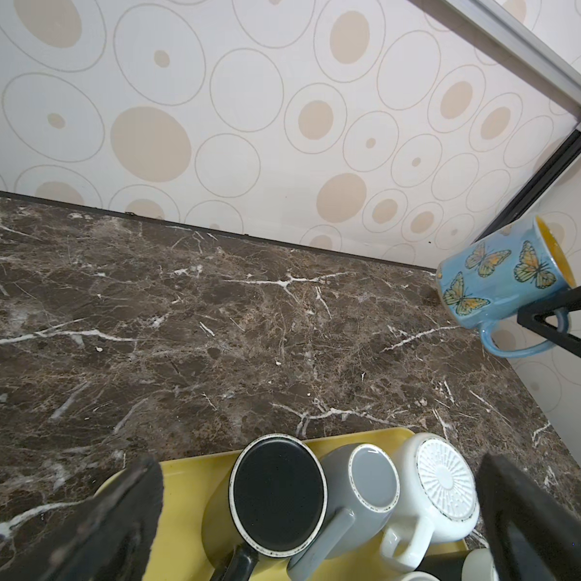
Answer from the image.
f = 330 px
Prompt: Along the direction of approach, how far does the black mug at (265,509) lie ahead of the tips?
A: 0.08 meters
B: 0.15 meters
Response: A

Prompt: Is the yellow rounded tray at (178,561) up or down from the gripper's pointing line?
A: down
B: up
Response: A

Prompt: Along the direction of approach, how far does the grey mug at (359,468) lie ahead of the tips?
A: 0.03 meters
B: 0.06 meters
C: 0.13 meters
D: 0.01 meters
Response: C

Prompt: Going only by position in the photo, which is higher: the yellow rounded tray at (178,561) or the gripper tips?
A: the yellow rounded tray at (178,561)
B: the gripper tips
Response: B

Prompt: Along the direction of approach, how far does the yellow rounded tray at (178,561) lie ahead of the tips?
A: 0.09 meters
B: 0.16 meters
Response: A

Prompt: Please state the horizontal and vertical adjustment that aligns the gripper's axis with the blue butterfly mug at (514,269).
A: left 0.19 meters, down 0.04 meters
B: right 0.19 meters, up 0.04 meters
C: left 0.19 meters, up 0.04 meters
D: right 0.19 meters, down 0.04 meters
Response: D

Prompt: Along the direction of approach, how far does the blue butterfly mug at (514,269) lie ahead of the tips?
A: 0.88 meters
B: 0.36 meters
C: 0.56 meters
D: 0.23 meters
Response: D

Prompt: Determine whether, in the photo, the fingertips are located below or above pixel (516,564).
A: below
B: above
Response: B

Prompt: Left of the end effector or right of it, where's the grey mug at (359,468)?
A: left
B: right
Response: B

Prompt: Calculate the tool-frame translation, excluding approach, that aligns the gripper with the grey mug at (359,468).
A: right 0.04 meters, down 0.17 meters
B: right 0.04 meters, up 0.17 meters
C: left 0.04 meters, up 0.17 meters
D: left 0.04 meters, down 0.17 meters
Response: A

